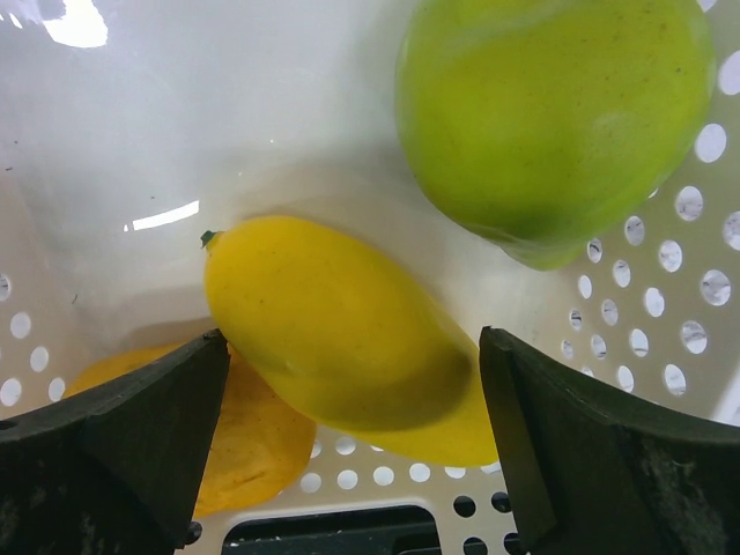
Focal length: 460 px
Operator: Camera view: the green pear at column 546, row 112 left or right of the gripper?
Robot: right
